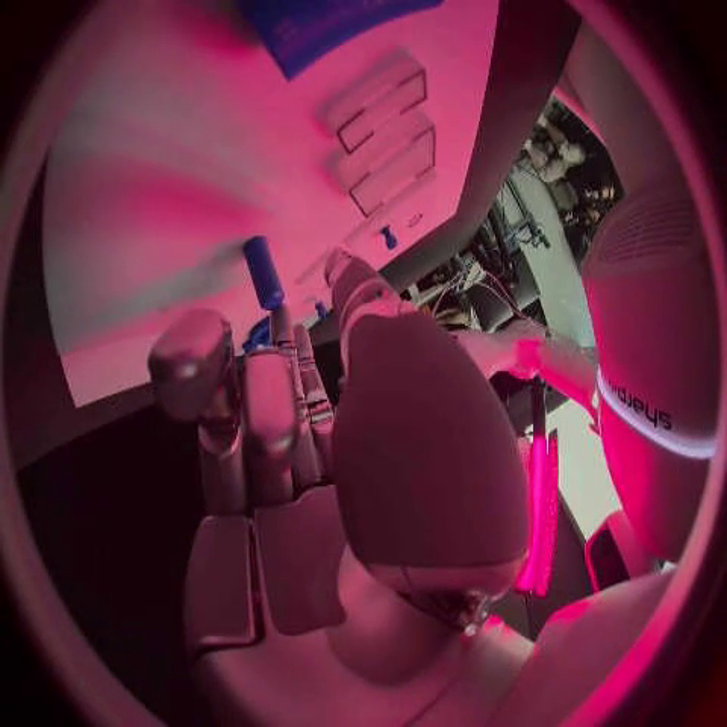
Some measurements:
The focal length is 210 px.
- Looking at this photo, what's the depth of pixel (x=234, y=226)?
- Approximately 10.2 cm.
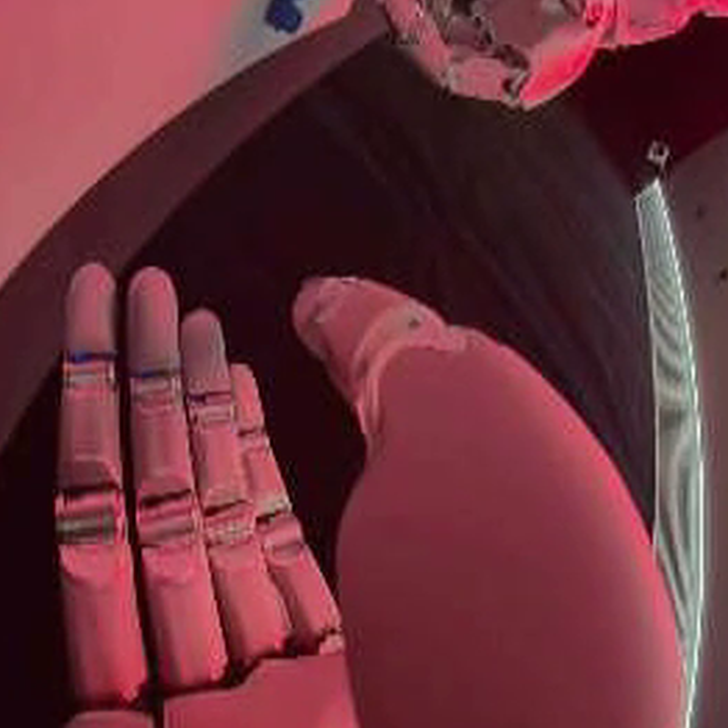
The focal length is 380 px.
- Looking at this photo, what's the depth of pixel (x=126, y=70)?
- Approximately 14.6 cm.
